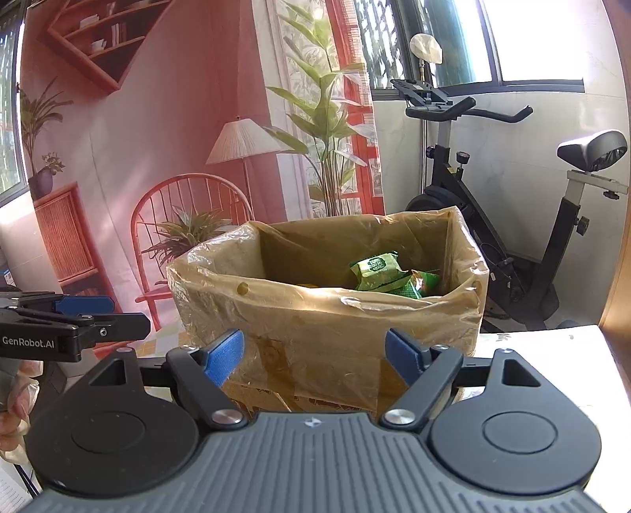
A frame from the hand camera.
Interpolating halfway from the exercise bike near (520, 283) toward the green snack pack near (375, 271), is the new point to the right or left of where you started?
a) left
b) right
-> a)
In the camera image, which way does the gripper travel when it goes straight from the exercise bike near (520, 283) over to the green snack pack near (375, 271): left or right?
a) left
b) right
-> a)
